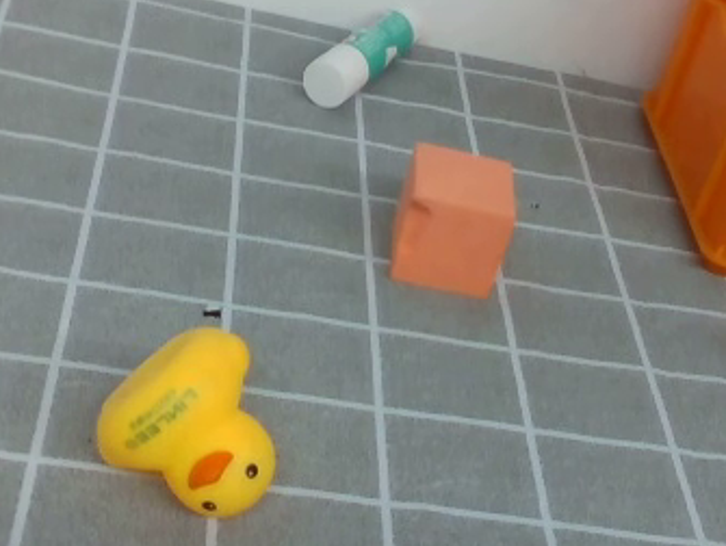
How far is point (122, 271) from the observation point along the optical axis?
43.4 centimetres

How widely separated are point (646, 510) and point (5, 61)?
0.303m

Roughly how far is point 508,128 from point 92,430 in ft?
0.886

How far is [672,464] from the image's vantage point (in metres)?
0.415

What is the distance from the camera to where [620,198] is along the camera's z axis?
1.800 feet

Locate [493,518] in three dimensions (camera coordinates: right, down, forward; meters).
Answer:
(0.038, 0.072, 0.377)

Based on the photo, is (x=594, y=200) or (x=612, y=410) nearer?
(x=612, y=410)

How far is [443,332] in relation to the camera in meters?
0.446

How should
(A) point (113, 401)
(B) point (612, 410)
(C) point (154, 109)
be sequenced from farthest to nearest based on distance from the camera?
(C) point (154, 109) > (B) point (612, 410) > (A) point (113, 401)

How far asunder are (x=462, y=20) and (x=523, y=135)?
0.077 metres

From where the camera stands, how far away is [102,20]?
1.870 ft

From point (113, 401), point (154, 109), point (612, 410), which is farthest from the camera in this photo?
point (154, 109)

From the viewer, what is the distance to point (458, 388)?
42.3 centimetres

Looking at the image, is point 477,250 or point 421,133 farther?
point 421,133

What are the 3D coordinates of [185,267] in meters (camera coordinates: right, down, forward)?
(-0.060, -0.002, 0.444)

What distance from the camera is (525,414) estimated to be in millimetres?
419

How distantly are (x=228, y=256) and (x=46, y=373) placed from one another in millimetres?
89

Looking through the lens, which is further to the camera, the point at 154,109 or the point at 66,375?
the point at 154,109

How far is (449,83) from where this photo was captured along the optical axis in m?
0.598

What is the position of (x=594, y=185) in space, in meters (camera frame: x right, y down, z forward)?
(0.098, -0.037, 0.552)

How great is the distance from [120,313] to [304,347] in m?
0.059

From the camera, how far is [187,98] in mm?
534

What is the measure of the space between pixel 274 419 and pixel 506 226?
11.2cm
